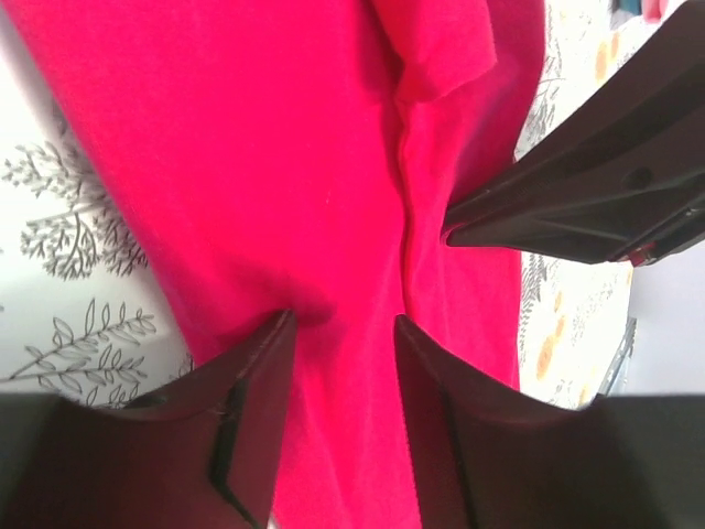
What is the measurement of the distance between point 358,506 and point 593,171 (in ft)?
0.58

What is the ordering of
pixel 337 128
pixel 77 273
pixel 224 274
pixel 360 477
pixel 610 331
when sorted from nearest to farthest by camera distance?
pixel 77 273
pixel 224 274
pixel 337 128
pixel 360 477
pixel 610 331

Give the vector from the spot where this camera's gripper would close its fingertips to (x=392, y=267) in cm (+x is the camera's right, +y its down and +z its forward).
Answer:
(2.2, -1.9, 3.3)

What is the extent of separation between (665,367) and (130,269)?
93.5 centimetres

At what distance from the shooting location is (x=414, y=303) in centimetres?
19.6

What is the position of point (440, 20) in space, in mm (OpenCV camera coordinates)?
(30, -77, 133)

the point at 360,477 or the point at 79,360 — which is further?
the point at 360,477

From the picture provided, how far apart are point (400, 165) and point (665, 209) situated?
0.362 ft

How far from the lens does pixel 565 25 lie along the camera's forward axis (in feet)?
0.97

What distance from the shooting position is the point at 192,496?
2.37 inches

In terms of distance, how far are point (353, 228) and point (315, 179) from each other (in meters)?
0.03

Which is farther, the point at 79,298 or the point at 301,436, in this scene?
the point at 301,436

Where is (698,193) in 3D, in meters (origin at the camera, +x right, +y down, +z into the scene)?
(0.134, -0.028, 0.161)

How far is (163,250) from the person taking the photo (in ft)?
0.36

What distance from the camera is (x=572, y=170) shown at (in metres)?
0.18

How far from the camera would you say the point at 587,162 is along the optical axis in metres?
0.18

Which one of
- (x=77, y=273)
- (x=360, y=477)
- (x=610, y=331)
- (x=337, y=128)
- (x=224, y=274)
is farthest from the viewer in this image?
(x=610, y=331)

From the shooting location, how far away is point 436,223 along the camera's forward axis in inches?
7.66

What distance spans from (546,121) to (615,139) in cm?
14.4

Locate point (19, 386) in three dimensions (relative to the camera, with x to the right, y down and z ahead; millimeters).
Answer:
(-75, 27, 98)

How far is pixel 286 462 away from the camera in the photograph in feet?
0.52

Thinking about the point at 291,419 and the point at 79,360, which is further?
the point at 291,419

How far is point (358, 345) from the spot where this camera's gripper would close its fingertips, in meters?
0.03

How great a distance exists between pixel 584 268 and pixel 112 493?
19.23 inches

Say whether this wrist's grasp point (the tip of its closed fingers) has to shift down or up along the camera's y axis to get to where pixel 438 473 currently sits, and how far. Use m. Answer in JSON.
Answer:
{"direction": "down", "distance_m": 0.017}

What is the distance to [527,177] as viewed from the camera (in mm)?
188

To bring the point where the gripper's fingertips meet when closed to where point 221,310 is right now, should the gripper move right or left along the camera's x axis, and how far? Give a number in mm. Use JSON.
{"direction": "left", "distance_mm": 34}
